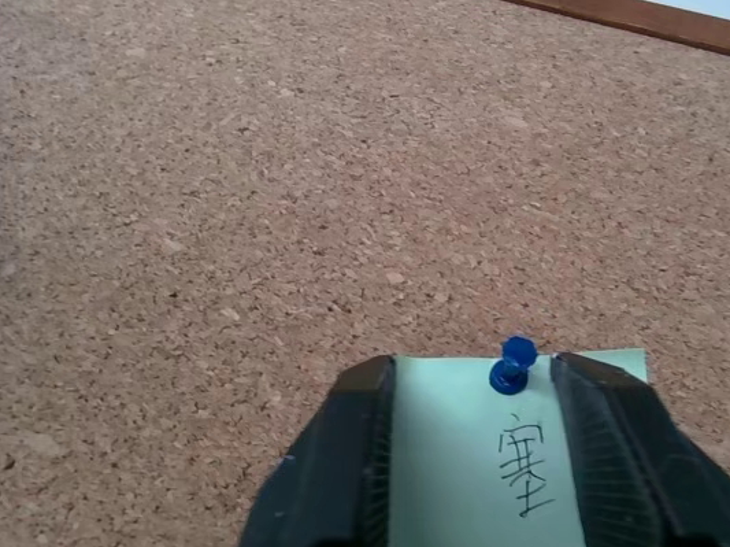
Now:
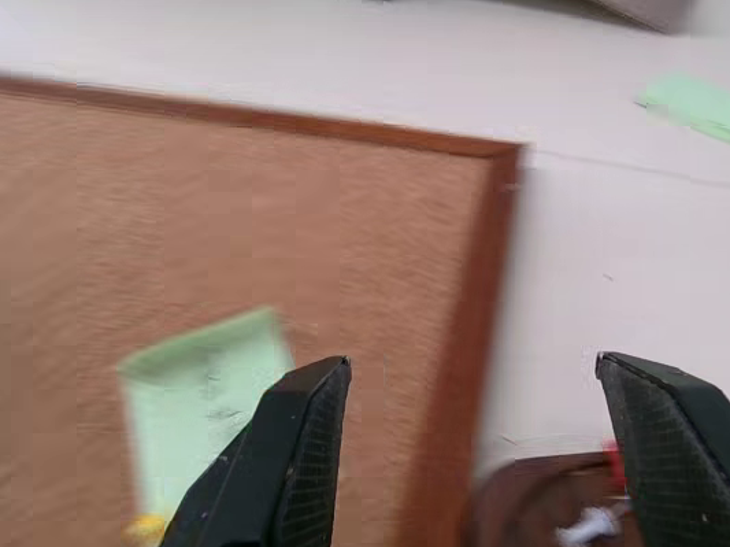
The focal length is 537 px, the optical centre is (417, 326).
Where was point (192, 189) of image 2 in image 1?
[395, 87]
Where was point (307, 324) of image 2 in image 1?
hidden
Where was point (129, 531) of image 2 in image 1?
out of view
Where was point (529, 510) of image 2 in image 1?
out of view
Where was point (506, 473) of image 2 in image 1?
out of view
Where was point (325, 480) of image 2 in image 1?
on the gripper
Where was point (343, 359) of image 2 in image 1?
on the gripper
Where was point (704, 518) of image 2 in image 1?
on the gripper
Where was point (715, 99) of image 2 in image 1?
out of view
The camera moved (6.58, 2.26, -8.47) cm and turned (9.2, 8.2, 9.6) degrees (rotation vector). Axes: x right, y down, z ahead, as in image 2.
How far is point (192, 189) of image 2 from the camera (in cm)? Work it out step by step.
Match in image 1: (395, 87)
Lens distortion: small
Without the rotation = (395, 87) rotated by (-9.2, -8.2, -9.6) degrees = (289, 193)
Shift in x = 289 - 192 = 97 px
Pixels from centre = 289 - 417 = -128 px
Depth = (focal length * move right - pixels from centre * move ahead) / shift = (537 * 6.58 - (-128) * (-8.47)) / 97 = (3533.46 - 1084.16) / 97 = 2449.3 / 97 = 25.3 cm
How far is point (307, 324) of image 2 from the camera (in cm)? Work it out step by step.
Match in image 1: hidden, so can't triangulate
Depth: about 19.3 cm
